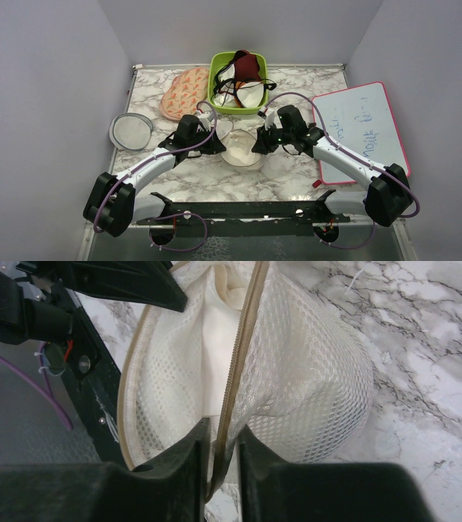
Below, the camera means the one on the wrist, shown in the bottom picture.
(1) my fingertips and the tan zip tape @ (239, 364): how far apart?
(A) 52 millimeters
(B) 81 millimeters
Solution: (A)
